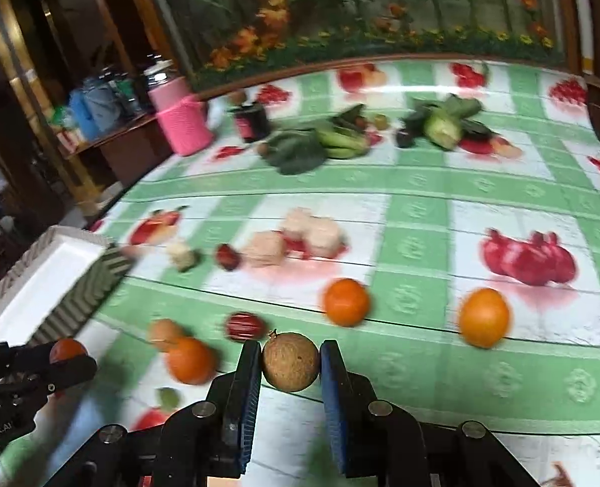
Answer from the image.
I'd like the distance from the camera to the spot at pixel (377, 333). (Unit: millimetres) A rough figure will do. Don't use digits.
one hundred eighty-two millimetres
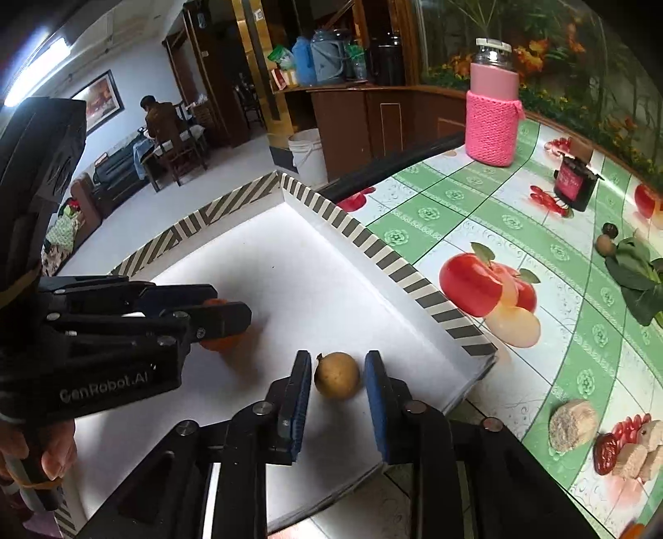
I'd like the distance from the camera to the spot at pixel (238, 243). (Unit: millimetres) A rough figure will do. Don't use digits.
two hundred ten millimetres
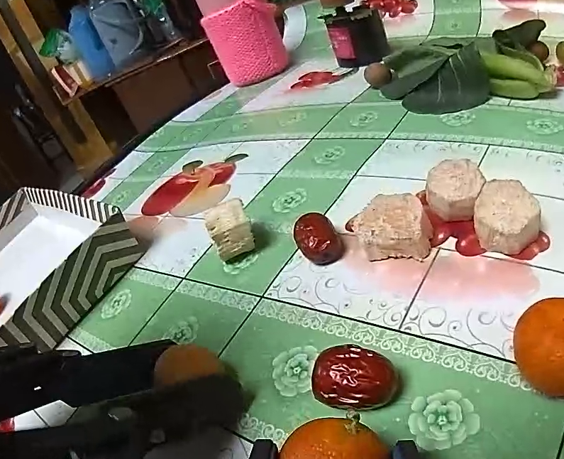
I'd like the distance from the camera to the spot at pixel (403, 77). (Unit: millimetres) A rough figure will do. Don't use digits.
three hundred twenty-six millimetres
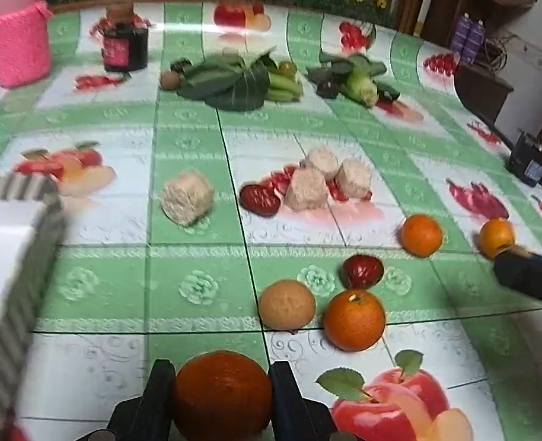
I'd like the distance from the camera to the spot at pixel (191, 309). (Unit: millimetres) A rough figure will do. Don't use digits.
one hundred seventy-nine millimetres
